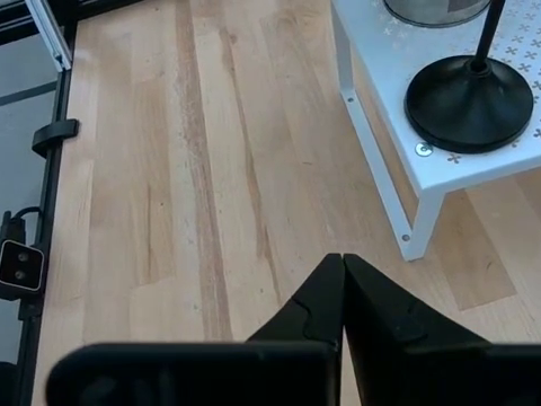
The depth of the point at x=269, y=95 is 435 mm.
The camera is separated from the point at x=231, y=164 by 401 mm.
For the point at x=321, y=331 versus the point at x=414, y=279, the deeper object is the point at x=414, y=279.
The camera sees the point at x=355, y=123 at a depth of 382 mm.
The Euclidean distance from the point at x=269, y=95 to the point at x=76, y=264 measures 278 mm.
In this image, the depth of the point at x=63, y=298 is roughly 374 mm.
